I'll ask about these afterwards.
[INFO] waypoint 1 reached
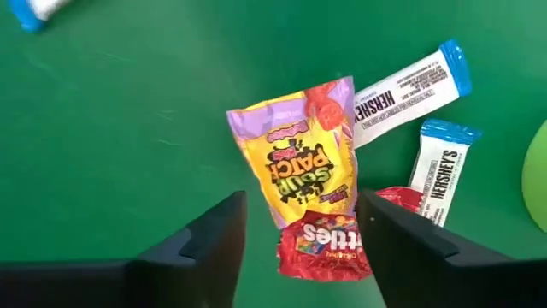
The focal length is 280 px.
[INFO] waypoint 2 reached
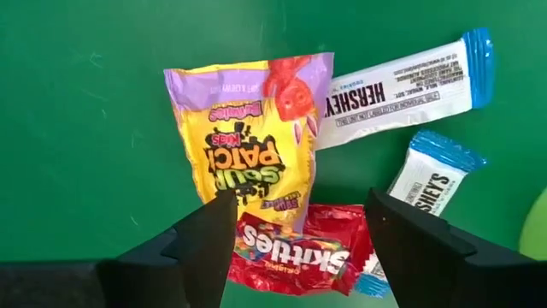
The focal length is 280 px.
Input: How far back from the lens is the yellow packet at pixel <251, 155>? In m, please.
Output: 0.122
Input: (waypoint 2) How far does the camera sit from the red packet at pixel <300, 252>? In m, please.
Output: 0.145
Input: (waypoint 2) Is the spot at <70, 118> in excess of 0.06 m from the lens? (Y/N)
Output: Y.
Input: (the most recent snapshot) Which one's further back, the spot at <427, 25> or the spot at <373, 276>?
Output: spot at <373, 276>
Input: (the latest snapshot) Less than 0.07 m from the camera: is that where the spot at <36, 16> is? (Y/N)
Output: N.
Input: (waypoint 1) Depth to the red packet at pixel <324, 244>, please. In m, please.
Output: 0.181
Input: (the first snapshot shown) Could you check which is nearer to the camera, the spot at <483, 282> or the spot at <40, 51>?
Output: spot at <483, 282>
